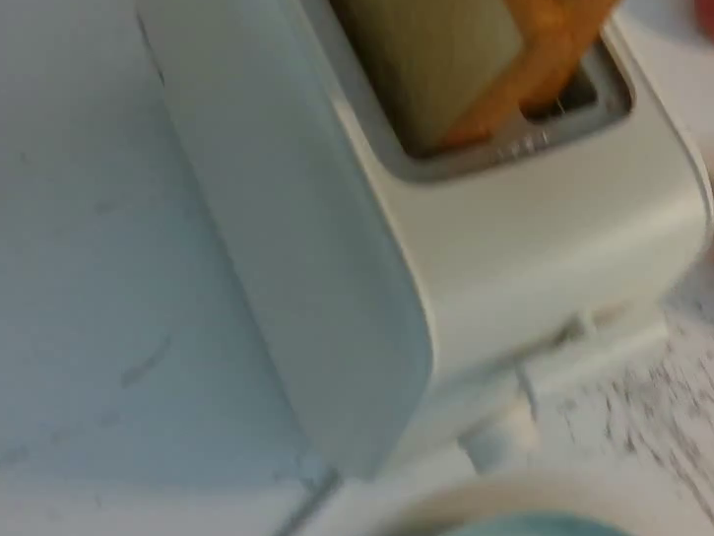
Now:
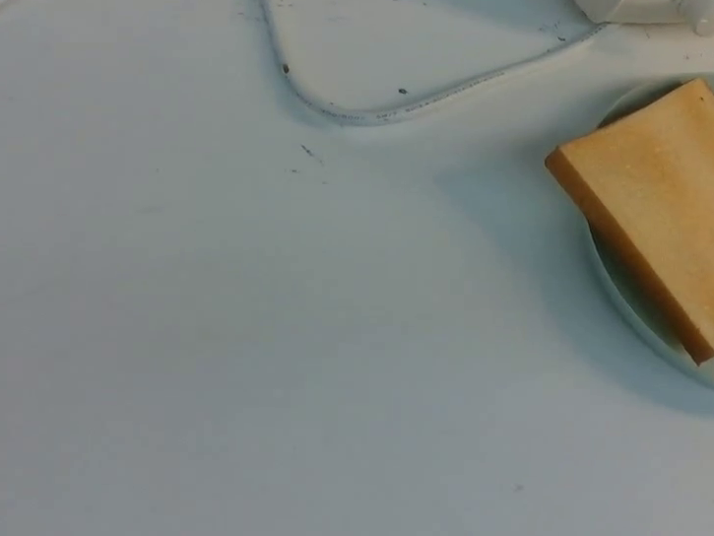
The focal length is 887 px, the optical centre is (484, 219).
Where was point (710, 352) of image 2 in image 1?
out of view
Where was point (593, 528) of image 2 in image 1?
out of view
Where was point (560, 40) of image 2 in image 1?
[308, 488]
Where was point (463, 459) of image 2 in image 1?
out of view
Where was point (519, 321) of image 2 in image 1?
out of view
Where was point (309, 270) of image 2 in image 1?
out of view
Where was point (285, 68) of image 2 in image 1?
out of view
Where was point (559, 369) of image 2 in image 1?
out of view
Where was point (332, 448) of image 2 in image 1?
out of view
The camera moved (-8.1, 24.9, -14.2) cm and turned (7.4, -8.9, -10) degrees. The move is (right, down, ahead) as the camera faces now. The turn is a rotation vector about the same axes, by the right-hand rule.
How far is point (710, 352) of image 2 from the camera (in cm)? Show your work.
In image 1: out of view, so can't triangulate
Depth by eye ~ 39.1 cm
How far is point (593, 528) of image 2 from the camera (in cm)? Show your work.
In image 1: out of view, so can't triangulate
Depth by eye ~ 36.8 cm
